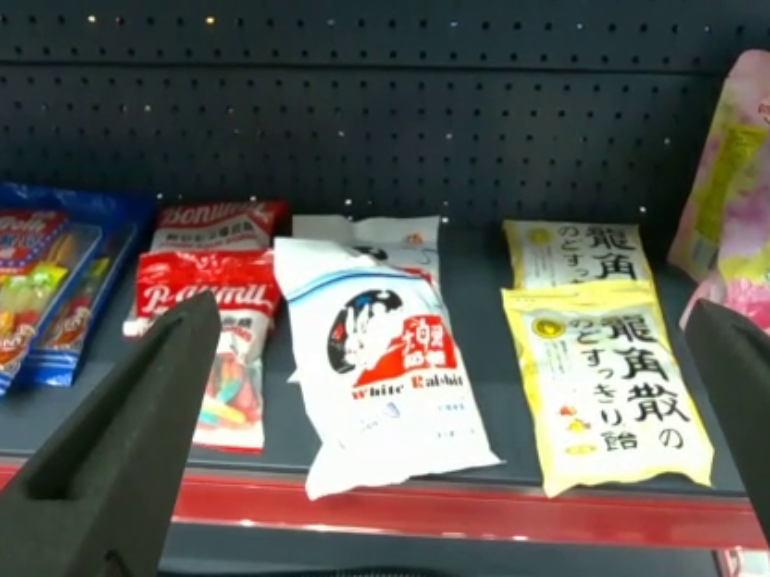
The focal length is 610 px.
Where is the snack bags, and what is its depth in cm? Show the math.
Position in the image: (376, 361)
Edges: (362, 253), (404, 479)
Size in pixels = √((404 − 362)² + (479 − 253)²) = 230 px
Physical size ≈ 16.7 cm
Depth = focal length × physical size ÷ size in pixels = 610 × 16.7 ÷ 230 = 44.3 cm
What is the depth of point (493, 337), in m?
0.48
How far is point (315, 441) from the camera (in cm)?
41.7
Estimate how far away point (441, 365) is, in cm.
41.2
